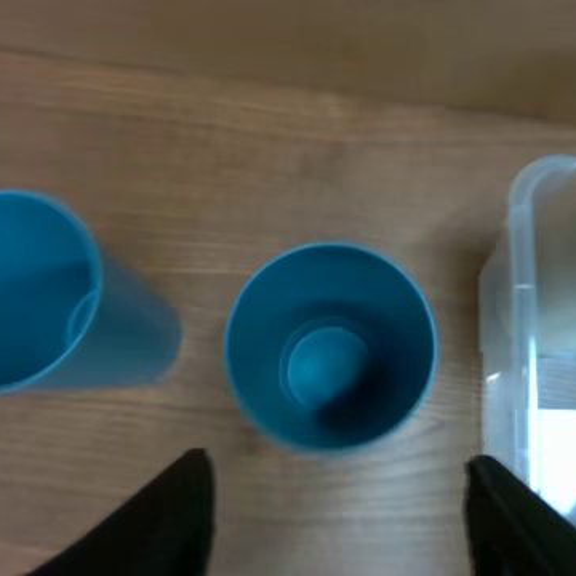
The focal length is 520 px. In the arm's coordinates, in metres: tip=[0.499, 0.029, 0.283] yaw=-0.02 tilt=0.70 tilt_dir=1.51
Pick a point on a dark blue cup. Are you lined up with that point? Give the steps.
Dark blue cup: at (20, 312)
Going straight down, the gripper lands at: (330, 444)
Error right in the picture: about -0.182 m
Error up in the picture: about 0.068 m
Picture right, in the arm's axes = (cos(yaw), sin(yaw)) = (cos(-0.02), sin(-0.02)) = (1.000, -0.020)
Picture up, in the arm's axes = (-sin(yaw), cos(yaw)) = (0.020, 1.000)
Move = error right * picture right + error up * picture up = -0.182 * (1.000, -0.020) + 0.068 * (0.020, 1.000) = (-0.181, 0.072) m
New position = tip + move = (0.499, 0.029) + (-0.181, 0.072) = (0.318, 0.101) m
Length of the move = sqrt((-0.181)^2 + 0.072^2) = 0.195 m
Lined up (within 0.02 m)? 0.195 >= 0.02, so no
